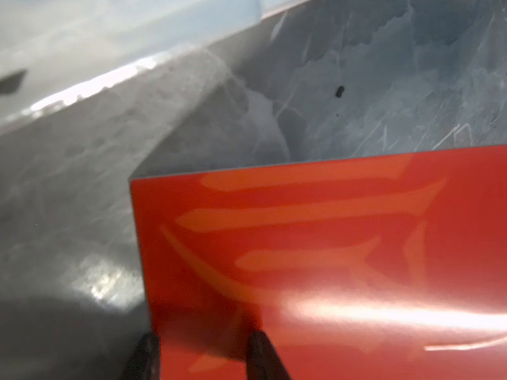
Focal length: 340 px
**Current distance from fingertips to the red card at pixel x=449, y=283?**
6.8cm.

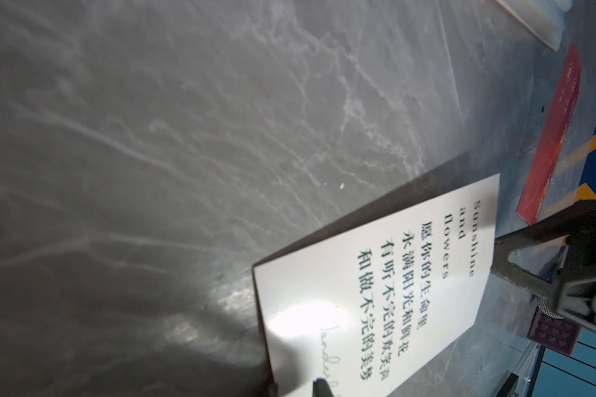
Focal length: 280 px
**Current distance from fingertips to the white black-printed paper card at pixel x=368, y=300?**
4.5cm.

